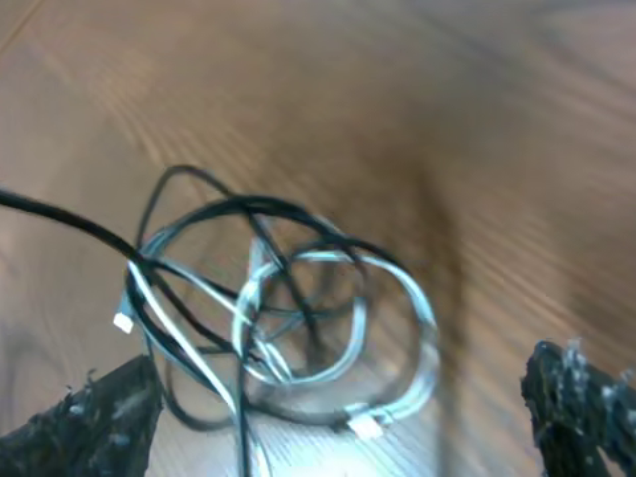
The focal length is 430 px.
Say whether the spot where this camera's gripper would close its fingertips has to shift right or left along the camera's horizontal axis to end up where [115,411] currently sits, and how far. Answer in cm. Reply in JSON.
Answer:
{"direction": "left", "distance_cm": 4.0}

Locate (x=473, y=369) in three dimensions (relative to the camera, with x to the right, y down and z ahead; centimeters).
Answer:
(8.2, 6.9, 22.4)

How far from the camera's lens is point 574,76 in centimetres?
25.4

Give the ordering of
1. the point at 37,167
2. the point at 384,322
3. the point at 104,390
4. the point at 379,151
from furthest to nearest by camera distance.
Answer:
1. the point at 37,167
2. the point at 379,151
3. the point at 384,322
4. the point at 104,390

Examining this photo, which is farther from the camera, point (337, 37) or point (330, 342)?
point (337, 37)

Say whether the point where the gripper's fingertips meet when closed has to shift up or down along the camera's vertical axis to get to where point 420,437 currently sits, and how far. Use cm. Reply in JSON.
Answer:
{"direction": "down", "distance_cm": 7.0}

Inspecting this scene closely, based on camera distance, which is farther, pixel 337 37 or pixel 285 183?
pixel 337 37

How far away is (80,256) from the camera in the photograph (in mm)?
412

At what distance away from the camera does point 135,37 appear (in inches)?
20.19

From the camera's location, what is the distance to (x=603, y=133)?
23.5 centimetres

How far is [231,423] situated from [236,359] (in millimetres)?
40

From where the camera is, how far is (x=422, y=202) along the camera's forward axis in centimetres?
27.1

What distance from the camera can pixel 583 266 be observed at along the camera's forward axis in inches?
8.54

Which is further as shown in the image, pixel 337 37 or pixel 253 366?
pixel 337 37

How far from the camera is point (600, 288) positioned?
21.0 cm

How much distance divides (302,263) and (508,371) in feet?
0.47

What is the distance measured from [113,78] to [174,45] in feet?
0.30

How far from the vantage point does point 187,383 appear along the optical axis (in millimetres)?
304

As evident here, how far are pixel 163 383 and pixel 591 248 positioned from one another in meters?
0.29

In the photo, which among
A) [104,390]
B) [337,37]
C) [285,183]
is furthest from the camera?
[337,37]

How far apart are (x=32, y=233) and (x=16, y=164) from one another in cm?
12.9

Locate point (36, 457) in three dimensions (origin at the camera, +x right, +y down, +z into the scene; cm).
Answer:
(-4.0, 3.1, 6.2)

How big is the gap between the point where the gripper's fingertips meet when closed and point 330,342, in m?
0.17

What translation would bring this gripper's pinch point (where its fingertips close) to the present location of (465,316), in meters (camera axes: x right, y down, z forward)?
(0.079, 0.008, 0.140)

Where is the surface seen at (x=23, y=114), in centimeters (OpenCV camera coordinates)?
(-39.1, -16.5, 57.6)

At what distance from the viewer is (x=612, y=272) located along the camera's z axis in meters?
0.21

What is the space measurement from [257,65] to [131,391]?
14.12 inches
